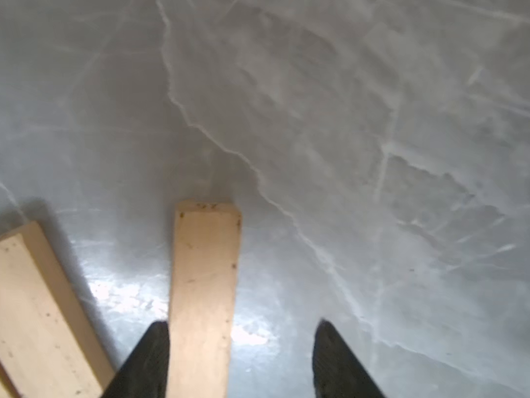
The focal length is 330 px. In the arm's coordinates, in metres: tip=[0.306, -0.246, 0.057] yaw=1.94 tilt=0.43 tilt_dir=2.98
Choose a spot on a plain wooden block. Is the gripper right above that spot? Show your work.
Plain wooden block: pixel (10, 281)
Going straight down, the gripper lands at: (221, 290)
Error right in the image ≈ -0.071 m
Error up in the image ≈ 0.009 m
Image right, in the arm's axes = (cos(yaw), sin(yaw)) = (cos(1.94), sin(1.94)) = (-0.361, 0.933)
Image up, in the arm's axes = (-sin(yaw), cos(yaw)) = (-0.933, -0.361)
Move = error right · image right + error up · image up = -0.071 · (-0.361, 0.933) + 0.009 · (-0.933, -0.361) = (0.017, -0.069) m
Goal = tip + move = (0.306, -0.246) + (0.017, -0.069) = (0.323, -0.315) m
Distance to move = √(0.017² + (-0.069)²) = 0.071 m
Lined up (within 0.02 m)? 0.071 ≥ 0.02, so no
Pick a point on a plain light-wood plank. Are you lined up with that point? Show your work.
Plain light-wood plank: pixel (207, 232)
Going straight down, the gripper lands at: (221, 290)
Error right in the image ≈ -0.006 m
Error up in the image ≈ 0.021 m
Image right, in the arm's axes = (cos(yaw), sin(yaw)) = (cos(1.94), sin(1.94)) = (-0.361, 0.933)
Image up, in the arm's axes = (-sin(yaw), cos(yaw)) = (-0.933, -0.361)
Move = error right · image right + error up · image up = -0.006 · (-0.361, 0.933) + 0.021 · (-0.933, -0.361) = (-0.017, -0.013) m
Goal = tip + move = (0.306, -0.246) + (-0.017, -0.013) = (0.289, -0.259) m
Distance to move = √((-0.017)² + (-0.013)²) = 0.021 m
Lined up (within 0.02 m)? 0.021 ≥ 0.02, so no
